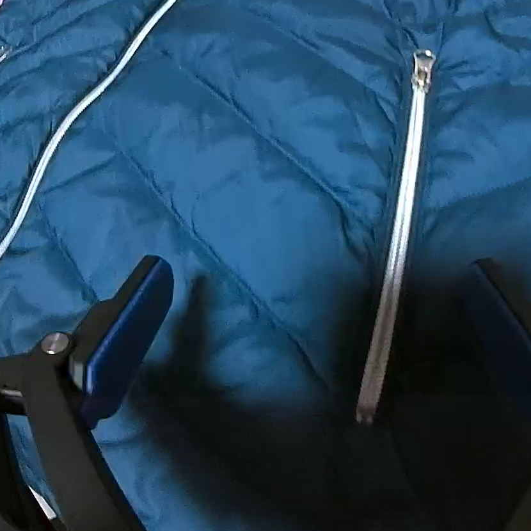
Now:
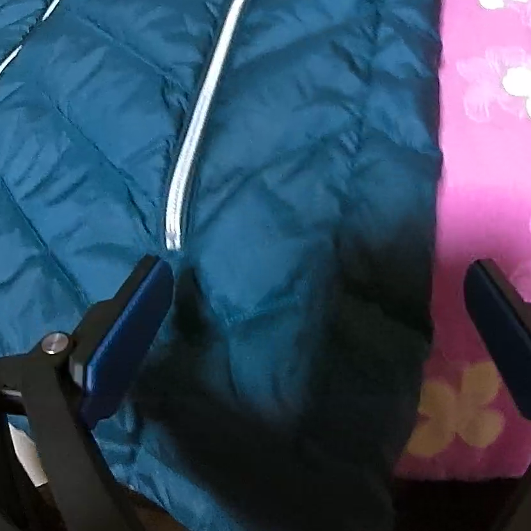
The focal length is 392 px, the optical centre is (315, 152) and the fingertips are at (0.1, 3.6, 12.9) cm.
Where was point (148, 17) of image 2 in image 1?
[306, 107]
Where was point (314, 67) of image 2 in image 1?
out of view
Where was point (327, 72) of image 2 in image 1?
out of view
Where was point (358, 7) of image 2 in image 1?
out of view
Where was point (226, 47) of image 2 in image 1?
[416, 174]
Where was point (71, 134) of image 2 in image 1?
[203, 258]
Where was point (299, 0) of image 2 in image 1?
[492, 123]
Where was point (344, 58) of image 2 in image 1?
out of view
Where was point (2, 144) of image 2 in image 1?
[90, 244]
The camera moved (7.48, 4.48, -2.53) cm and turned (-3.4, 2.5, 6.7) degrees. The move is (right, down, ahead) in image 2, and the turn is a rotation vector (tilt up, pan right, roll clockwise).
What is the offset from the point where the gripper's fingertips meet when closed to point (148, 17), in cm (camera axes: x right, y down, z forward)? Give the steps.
Same point in image 1: (306, 107)
Lens distortion: too large to triangulate
Estimated depth ≈ 18.7 cm
Right of the camera ≈ -8.9 cm
Down from the camera ≈ -7.2 cm
From the fingertips = (right, down, depth) - fingertips = (-8.9, -7.2, 18.7) - (0.1, 3.6, 12.9) = (-9.0, -10.8, 5.8) cm
Is that point where the fingertips would close? no
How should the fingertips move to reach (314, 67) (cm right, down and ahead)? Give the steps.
Same point in image 1: out of view, so can't triangulate
Estimated depth ≈ 15.4 cm
Right of the camera = (x - centre x) · depth / focal length = (314 - 315) · 15.4 / 392 = 0.0 cm
Down from the camera = (y - centre y) · depth / focal length = (67 - 152) · 15.4 / 392 = -3.3 cm
From the fingertips = (right, down, depth) - fingertips = (0.0, -3.3, 15.4) - (0.1, 3.6, 12.9) = (-0.1, -6.9, 2.5) cm
Is that point where the fingertips would close? no
